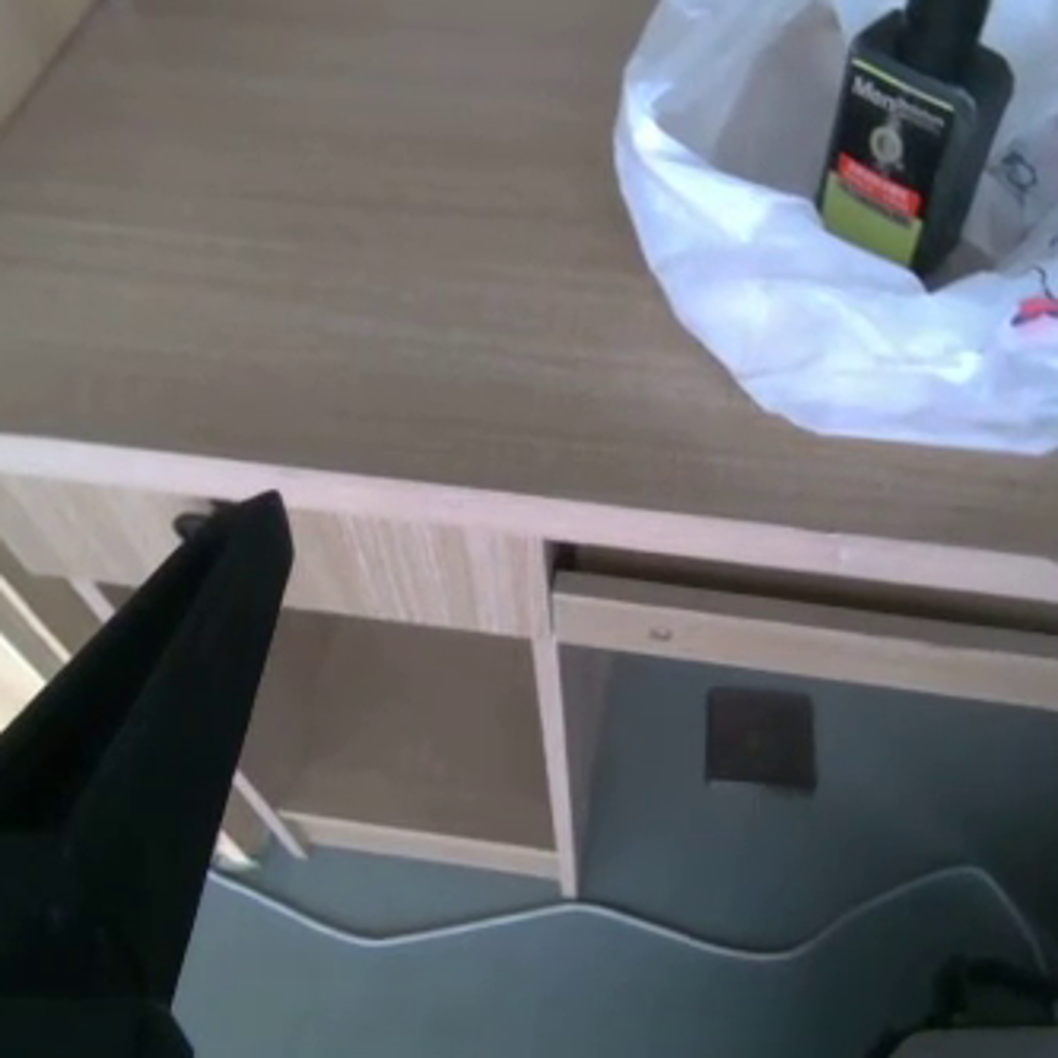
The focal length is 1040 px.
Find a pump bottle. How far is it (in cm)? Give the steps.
Pixel: (910, 135)
Edge pixels: (843, 87), (993, 138)
Size in the image = √((993 − 843)² + (138 − 87)²) = 158 px
Physical size ≈ 6.6 cm
Distance from the camera = focal length × physical size ÷ size in the image = 1040 × 6.6 ÷ 158 = 43.4 cm
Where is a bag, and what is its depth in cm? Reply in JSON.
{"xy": [846, 297], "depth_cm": 38.3}
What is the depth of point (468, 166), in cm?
53.2
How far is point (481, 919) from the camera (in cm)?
103.6
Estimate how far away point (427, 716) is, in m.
1.015
